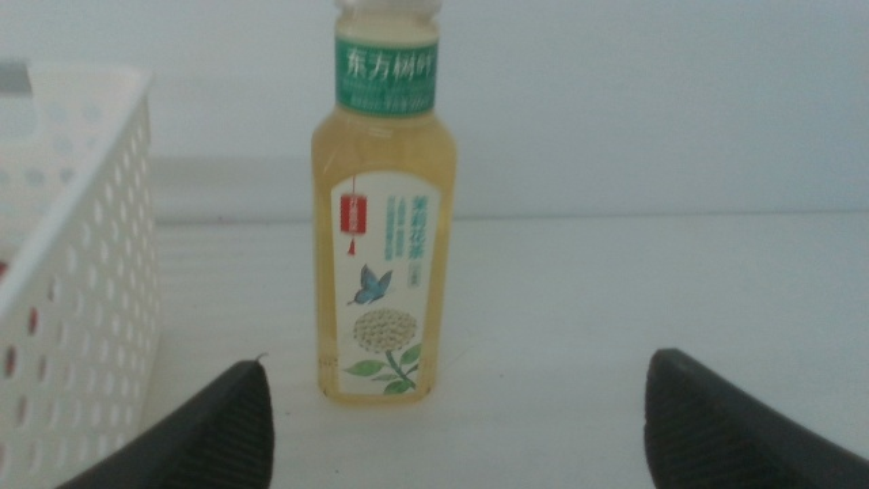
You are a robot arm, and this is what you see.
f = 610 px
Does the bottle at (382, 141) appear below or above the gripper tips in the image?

The bottle at (382, 141) appears above the gripper tips in the image.

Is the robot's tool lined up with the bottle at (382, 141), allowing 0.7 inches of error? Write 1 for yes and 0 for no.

0

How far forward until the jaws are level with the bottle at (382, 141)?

Estimated 0.133 meters.

